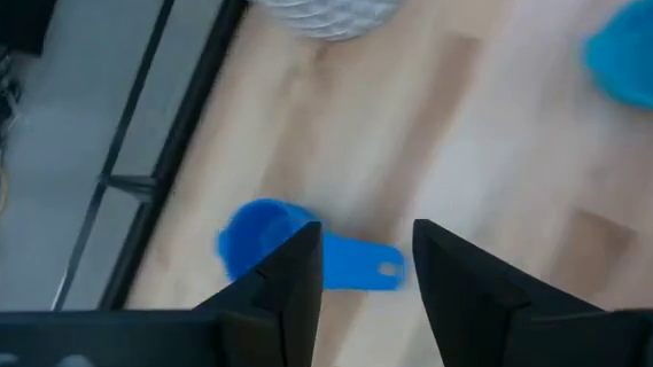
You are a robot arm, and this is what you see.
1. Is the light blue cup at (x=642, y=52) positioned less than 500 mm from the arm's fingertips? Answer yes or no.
yes
